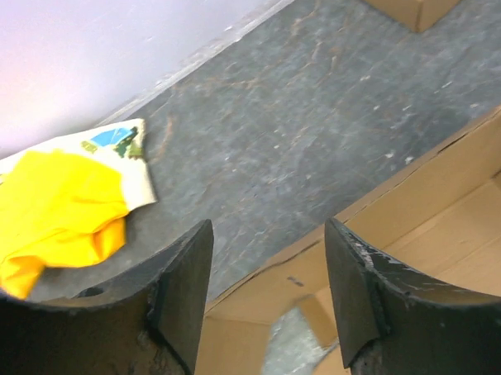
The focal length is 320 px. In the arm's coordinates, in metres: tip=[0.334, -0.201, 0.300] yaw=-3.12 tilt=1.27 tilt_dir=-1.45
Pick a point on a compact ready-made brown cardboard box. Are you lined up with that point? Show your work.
Compact ready-made brown cardboard box: at (449, 216)
Where the gripper would land if lowered vertically: (333, 278)
Gap right in the picture ≈ 0.142 m
Gap up in the picture ≈ 0.065 m
Picture right, in the arm's axes = (cos(yaw), sin(yaw)) = (cos(-3.12), sin(-3.12)) = (-1.000, -0.022)
Picture up, in the arm's axes = (-sin(yaw), cos(yaw)) = (0.022, -1.000)
Move = gap right × picture right + gap up × picture up = 0.142 × (-1.000, -0.022) + 0.065 × (0.022, -1.000) = (-0.141, -0.068) m
Goal = tip + move = (0.334, -0.201) + (-0.141, -0.068) = (0.193, -0.269) m
Length of the move = √((-0.141)² + (-0.068)²) = 0.157 m
Lined up (within 0.02 m)? 0.157 ≥ 0.02, so no
